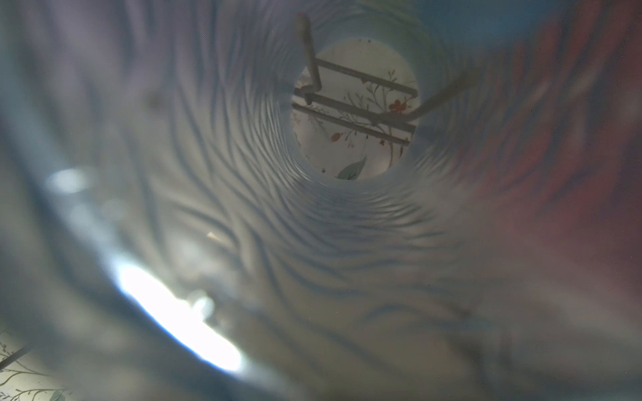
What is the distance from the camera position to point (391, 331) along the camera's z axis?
4.6 cm

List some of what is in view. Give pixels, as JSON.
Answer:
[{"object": "blue cup", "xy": [313, 260]}]

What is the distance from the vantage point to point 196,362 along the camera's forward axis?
0.04 metres

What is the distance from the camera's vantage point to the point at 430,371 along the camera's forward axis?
3.9cm

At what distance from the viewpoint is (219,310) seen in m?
0.05

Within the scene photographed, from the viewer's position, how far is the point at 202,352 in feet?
0.13

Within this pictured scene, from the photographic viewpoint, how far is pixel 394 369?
0.04 meters

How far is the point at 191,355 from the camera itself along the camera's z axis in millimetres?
39

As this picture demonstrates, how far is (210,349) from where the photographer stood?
4.1cm
